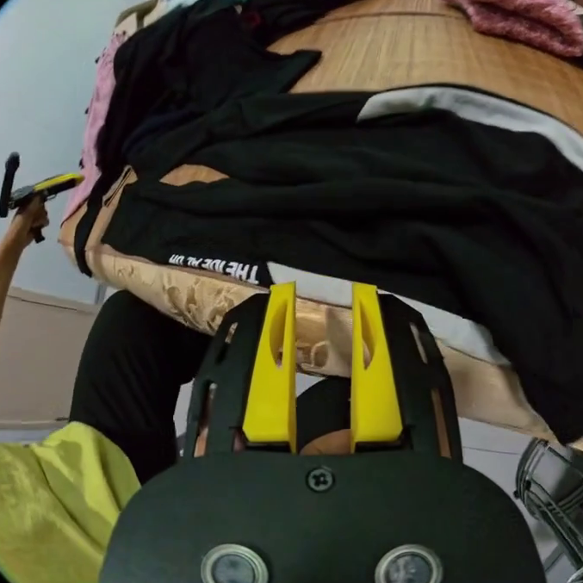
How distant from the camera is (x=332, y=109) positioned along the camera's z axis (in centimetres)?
31.0

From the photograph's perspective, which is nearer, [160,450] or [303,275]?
[303,275]

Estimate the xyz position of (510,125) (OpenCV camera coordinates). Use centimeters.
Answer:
(28.5, -23.3, 18.6)

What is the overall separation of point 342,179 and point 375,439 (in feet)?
0.944

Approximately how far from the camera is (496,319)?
0.169 metres

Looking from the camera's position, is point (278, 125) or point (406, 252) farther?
point (278, 125)

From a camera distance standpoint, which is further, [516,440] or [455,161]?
[516,440]

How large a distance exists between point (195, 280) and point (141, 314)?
0.847 feet

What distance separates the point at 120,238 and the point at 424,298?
674 millimetres

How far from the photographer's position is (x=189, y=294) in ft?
1.253

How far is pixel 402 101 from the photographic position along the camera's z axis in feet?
0.817

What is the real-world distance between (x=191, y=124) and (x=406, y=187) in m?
0.529

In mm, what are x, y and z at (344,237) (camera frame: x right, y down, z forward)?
(60, -64, 270)

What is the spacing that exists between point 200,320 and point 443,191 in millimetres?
394

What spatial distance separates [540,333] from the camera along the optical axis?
139 millimetres

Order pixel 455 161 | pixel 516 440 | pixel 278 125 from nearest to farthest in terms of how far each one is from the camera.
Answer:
pixel 455 161 → pixel 278 125 → pixel 516 440

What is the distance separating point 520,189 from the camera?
172 millimetres

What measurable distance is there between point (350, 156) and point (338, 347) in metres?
0.242

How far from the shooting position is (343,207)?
270 millimetres

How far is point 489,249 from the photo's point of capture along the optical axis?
0.604 feet

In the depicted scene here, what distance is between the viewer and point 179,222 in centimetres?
41.3

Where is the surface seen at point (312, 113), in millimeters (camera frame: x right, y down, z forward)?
(24, -292, 331)

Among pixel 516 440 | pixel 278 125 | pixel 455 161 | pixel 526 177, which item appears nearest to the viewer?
pixel 526 177
